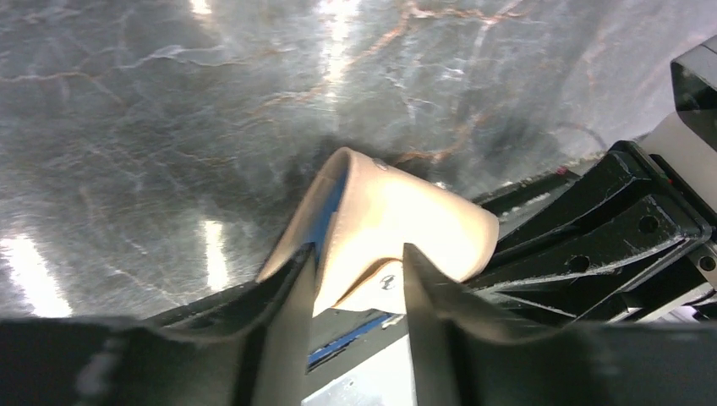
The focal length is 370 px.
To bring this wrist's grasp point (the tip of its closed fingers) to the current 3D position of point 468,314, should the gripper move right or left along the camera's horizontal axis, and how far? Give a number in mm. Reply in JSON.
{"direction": "right", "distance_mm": 24}

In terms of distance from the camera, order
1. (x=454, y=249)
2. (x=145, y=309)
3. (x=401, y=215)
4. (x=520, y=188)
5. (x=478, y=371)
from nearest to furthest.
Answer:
(x=478, y=371) → (x=145, y=309) → (x=401, y=215) → (x=454, y=249) → (x=520, y=188)

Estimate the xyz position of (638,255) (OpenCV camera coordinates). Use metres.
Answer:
(0.117, 0.021, 0.155)

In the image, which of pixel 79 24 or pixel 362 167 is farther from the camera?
pixel 362 167

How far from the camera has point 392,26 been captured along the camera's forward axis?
0.124 meters

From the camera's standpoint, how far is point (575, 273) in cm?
17.0

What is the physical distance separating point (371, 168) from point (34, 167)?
0.100m

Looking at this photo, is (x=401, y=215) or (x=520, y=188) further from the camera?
(x=520, y=188)

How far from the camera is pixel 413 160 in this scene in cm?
18.0

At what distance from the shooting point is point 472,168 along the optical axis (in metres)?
0.225

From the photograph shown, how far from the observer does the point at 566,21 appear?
0.191m

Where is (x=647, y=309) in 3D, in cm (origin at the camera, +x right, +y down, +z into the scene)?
(13.5, 5.0, 17.3)

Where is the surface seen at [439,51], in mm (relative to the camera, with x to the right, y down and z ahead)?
(30, -61, 146)

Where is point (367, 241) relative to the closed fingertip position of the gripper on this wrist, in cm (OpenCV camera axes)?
(0.3, -0.3, 0.6)

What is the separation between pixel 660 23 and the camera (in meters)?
0.275

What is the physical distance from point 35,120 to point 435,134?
0.146 metres

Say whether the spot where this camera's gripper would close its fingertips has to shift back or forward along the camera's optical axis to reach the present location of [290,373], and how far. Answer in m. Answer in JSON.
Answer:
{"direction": "back", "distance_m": 0.063}

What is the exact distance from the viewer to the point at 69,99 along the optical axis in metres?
0.081

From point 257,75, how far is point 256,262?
3.14 inches

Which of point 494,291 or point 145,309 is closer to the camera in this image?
point 145,309

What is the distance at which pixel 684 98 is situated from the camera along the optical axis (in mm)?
159

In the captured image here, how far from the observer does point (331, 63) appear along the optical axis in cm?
11.8

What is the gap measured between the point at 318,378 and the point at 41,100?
235 mm

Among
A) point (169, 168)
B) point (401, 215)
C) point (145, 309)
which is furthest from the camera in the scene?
point (401, 215)

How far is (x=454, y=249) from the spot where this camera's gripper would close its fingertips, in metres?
0.055

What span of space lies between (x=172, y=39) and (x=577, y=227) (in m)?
0.186

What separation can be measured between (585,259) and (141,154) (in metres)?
0.182
